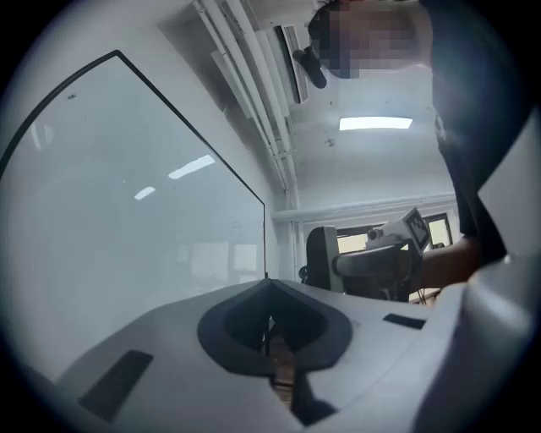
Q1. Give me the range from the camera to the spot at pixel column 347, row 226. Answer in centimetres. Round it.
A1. 251 centimetres

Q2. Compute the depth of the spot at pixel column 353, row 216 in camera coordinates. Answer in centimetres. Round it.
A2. 249 centimetres

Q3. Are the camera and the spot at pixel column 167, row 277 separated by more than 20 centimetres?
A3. yes

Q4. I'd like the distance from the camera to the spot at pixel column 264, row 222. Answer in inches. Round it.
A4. 42 inches

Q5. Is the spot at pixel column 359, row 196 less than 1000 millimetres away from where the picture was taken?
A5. no

